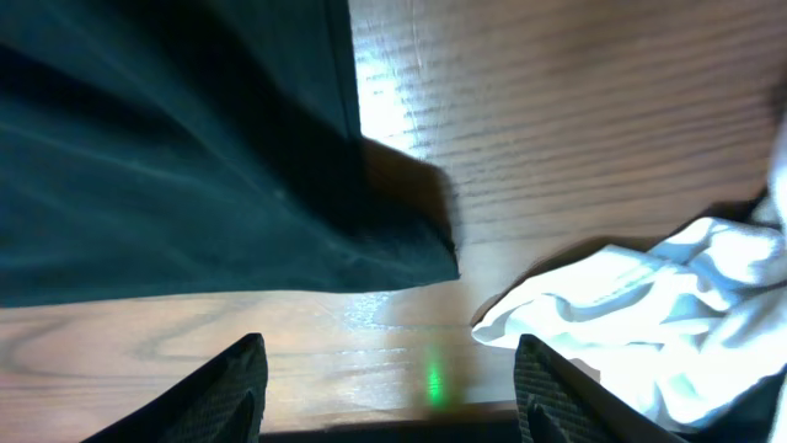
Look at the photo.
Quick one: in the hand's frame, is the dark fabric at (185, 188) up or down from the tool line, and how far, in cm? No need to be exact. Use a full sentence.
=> The gripper's vertical error to the dark fabric at (185, 188), expressed in its own frame, is 2 centimeters up.
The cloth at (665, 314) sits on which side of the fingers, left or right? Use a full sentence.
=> Compared with the jaws, the cloth at (665, 314) is off to the right.
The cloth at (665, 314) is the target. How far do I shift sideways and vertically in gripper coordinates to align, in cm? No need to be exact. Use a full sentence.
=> The alignment correction needed for the cloth at (665, 314) in the tool frame is 12 centimeters right and 4 centimeters down.
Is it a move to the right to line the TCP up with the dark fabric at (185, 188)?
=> no
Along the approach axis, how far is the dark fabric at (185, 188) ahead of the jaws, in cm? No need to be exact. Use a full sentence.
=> The gripper's remaining advance to be level with the dark fabric at (185, 188) is 7 centimeters.
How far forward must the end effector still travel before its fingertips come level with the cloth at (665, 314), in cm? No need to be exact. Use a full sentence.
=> The fingertips would come level with the cloth at (665, 314) after a forward move of 7 centimeters.
